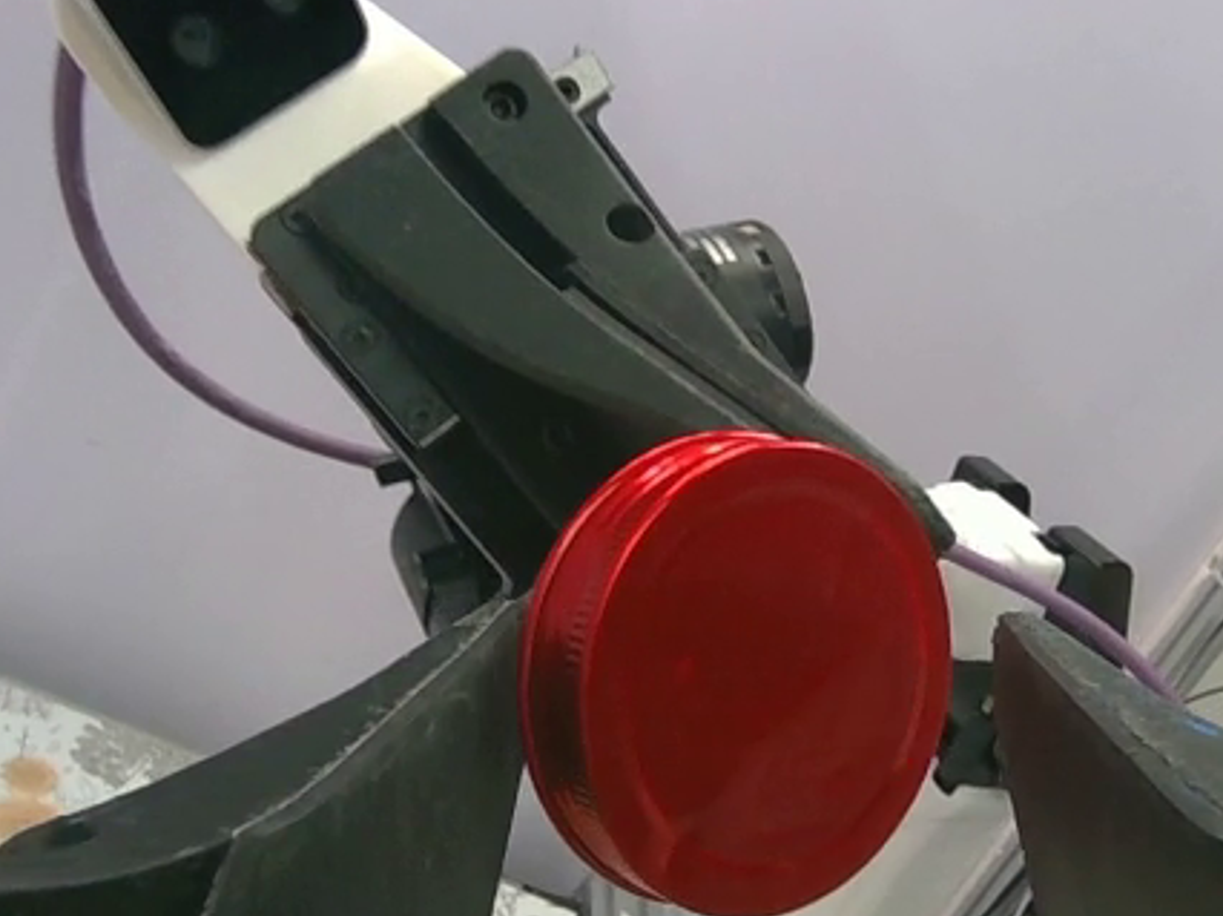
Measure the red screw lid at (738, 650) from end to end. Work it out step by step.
Real size ≈ 5.7 cm
Edges: (693, 909), (776, 436)
Apparent size = √((776 − 693)² + (909 − 436)²) = 480 px
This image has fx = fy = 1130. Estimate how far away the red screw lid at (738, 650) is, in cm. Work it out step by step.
Distance = focal length × real size ÷ apparent size = 1130 × 5.7 ÷ 480 = 13.4 cm
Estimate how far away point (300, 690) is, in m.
0.785
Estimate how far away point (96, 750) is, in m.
0.693
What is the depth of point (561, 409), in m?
0.208
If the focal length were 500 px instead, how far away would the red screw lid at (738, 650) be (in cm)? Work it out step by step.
Distance = focal length × real size ÷ apparent size = 500 × 5.7 ÷ 480 = 5.9 cm
